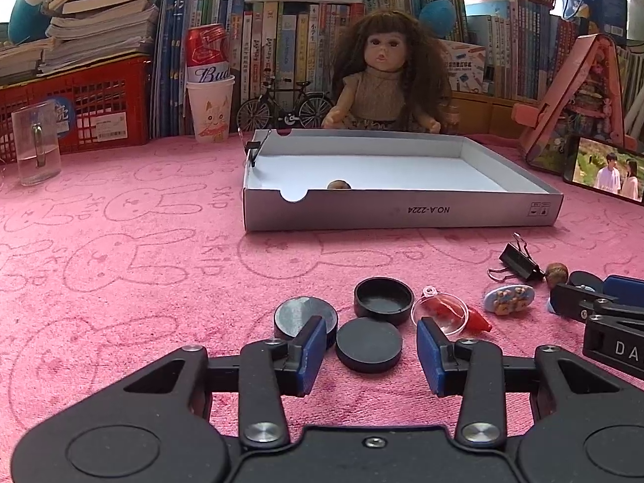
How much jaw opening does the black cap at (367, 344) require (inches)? About 1.3 inches, judging by the image.
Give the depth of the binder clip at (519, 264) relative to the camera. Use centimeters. Depth: 26.6 centimeters.
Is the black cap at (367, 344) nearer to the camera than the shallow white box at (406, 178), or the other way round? The black cap is in front.
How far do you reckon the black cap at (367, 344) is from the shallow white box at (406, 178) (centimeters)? That's roughly 28.3 centimeters.
